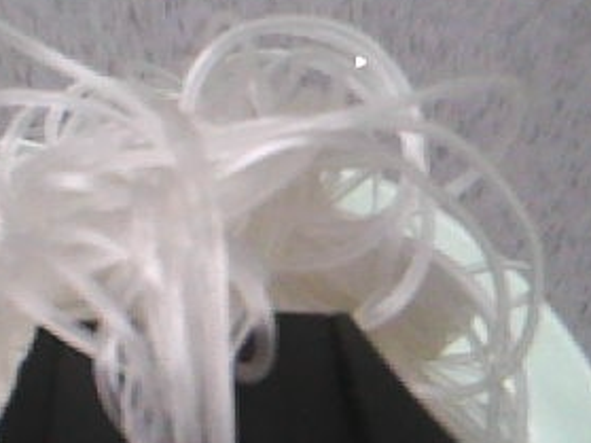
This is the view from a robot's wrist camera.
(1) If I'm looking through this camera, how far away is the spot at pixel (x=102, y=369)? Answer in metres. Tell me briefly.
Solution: Along the camera's viewing axis, the spot at pixel (x=102, y=369) is 0.100 m out.
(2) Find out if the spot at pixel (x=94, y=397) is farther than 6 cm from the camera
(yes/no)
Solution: Yes.
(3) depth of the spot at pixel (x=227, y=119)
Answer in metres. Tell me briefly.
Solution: The estimated depth of the spot at pixel (x=227, y=119) from the camera is 0.143 m.
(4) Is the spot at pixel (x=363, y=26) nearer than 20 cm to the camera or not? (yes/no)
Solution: No.
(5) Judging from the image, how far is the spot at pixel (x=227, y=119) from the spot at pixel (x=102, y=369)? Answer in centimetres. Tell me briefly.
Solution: The spot at pixel (x=227, y=119) and the spot at pixel (x=102, y=369) are 5.3 cm apart.
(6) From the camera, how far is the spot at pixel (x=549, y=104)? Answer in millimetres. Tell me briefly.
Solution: The spot at pixel (x=549, y=104) lies at roughly 320 mm from the camera.
